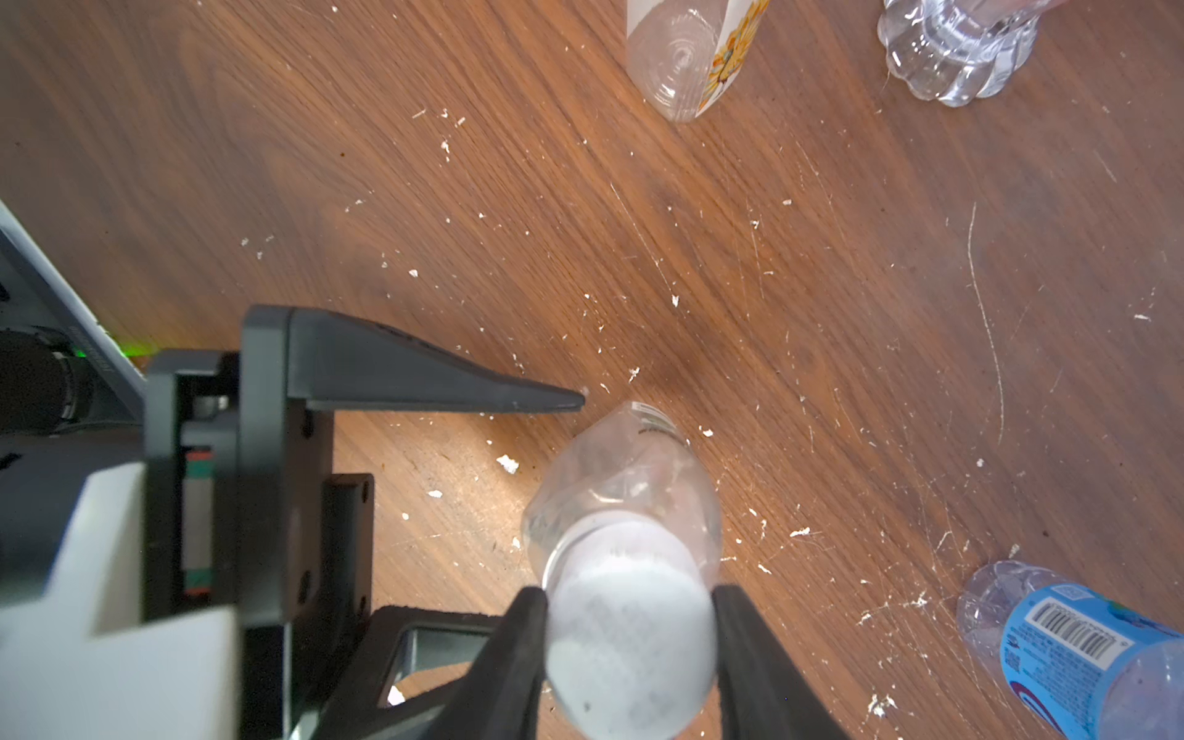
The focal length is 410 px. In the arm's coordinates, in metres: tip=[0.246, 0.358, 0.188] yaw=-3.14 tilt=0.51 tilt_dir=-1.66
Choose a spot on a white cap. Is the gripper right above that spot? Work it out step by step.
White cap: pixel (631, 615)
Spot straight below the gripper: (615, 609)
Error right in the picture ≈ 0.003 m
Error up in the picture ≈ 0.004 m
Picture right, in the arm's axes = (cos(yaw), sin(yaw)) = (cos(-3.14), sin(-3.14)) = (-1.000, -0.002)
Picture up, in the arm's axes = (-sin(yaw), cos(yaw)) = (0.002, -1.000)
Move = error right × picture right + error up × picture up = 0.003 × (-1.000, -0.002) + 0.004 × (0.002, -1.000) = (-0.003, -0.004) m
Goal = tip + move = (0.246, 0.358) + (-0.003, -0.004) = (0.243, 0.354) m
Length of the move = √((-0.003)² + (-0.004)²) = 0.005 m
Lined up (within 0.02 m)? 0.005 < 0.02, so yes
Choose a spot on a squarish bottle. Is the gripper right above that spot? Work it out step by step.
Squarish bottle: pixel (1087, 661)
Spot straight below the gripper: (615, 609)
Error right in the picture ≈ 0.230 m
Error up in the picture ≈ -0.071 m
Picture right, in the arm's axes = (cos(yaw), sin(yaw)) = (cos(-3.14), sin(-3.14)) = (-1.000, -0.002)
Picture up, in the arm's axes = (-sin(yaw), cos(yaw)) = (0.002, -1.000)
Move = error right × picture right + error up × picture up = 0.230 × (-1.000, -0.002) + (-0.071) × (0.002, -1.000) = (-0.230, 0.071) m
Goal = tip + move = (0.246, 0.358) + (-0.230, 0.071) = (0.016, 0.429) m
Length of the move = √((-0.230)² + 0.071²) = 0.241 m
Lined up (within 0.02 m)? 0.241 ≥ 0.02, so no
